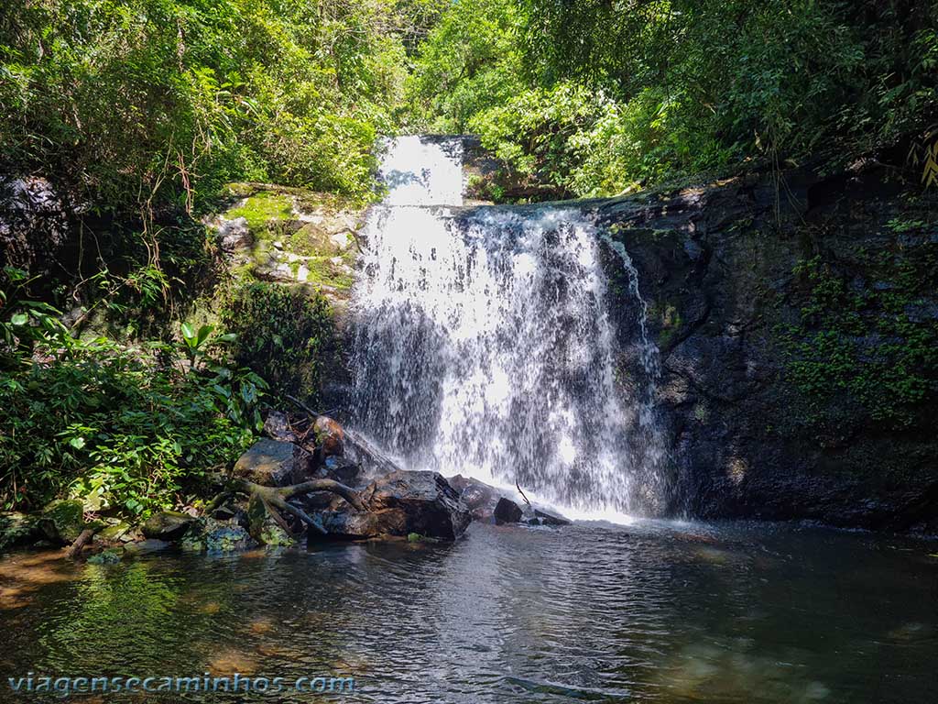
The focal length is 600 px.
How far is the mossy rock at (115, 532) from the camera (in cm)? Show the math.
Edges: (99, 538), (130, 524)
Physical size ≈ 32.2 cm
Size in the image = sqrt((130 - 99)^2 + (538 - 524)^2) = 34 px
Depth = focal length * physical size / size in the image = 600 * 32.2 / 34 = 568.2 cm
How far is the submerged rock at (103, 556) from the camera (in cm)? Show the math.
Edges: (89, 556), (123, 556)
Physical size ≈ 29.9 cm
Size in the image = 123 - 89 = 34 px
Depth = focal length * physical size / size in the image = 600 * 29.9 / 34 = 527.6 cm
